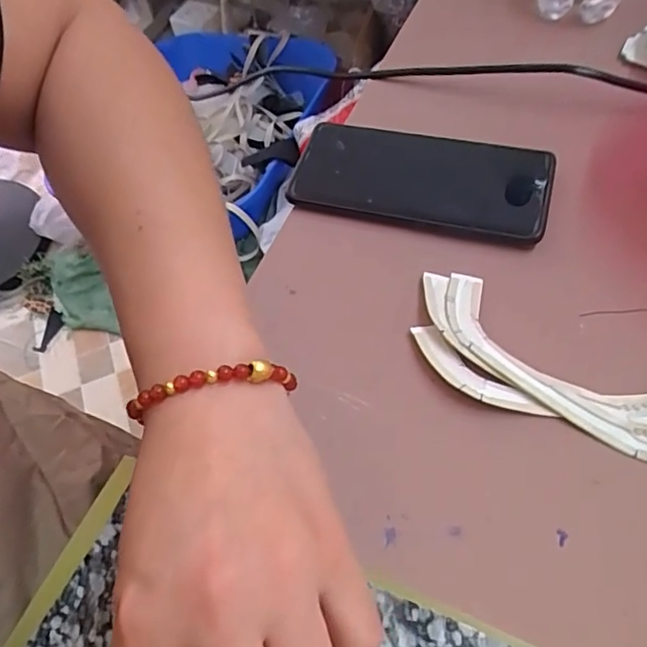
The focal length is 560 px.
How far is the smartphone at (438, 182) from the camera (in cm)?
36.6
